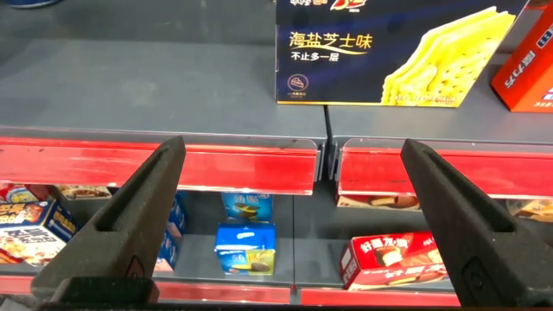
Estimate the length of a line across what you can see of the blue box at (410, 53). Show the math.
Physical size ~ 15.9 cm
Edges: (276, 53), (493, 53)
Size in the image = 493 - 276 = 217 px
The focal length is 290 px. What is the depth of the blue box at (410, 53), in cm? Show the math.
Depth = focal length * physical size / size in the image = 290 * 15.9 / 217 = 21.2 cm
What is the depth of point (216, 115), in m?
0.24
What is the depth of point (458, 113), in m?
0.24
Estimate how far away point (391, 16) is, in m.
0.19
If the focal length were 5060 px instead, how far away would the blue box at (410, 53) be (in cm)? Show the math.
Depth = focal length * physical size / size in the image = 5060 * 15.9 / 217 = 370.8 cm
